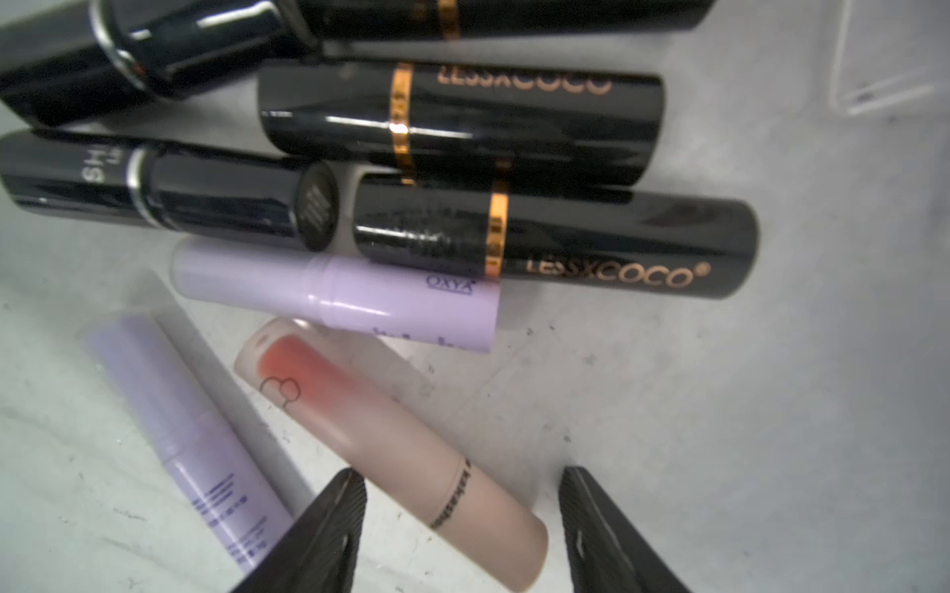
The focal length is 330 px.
Question: Would light from a torch held at the peach tube at pixel (x=391, y=447) have to travel left or right across the picture to reach the lavender tube at pixel (x=206, y=460)?
Answer: Left

Question: Which direction, right or left as seen in the image, should the lavender tube at pixel (x=206, y=460) be nudged to get it farther from the peach tube at pixel (x=391, y=447)?
Answer: Left

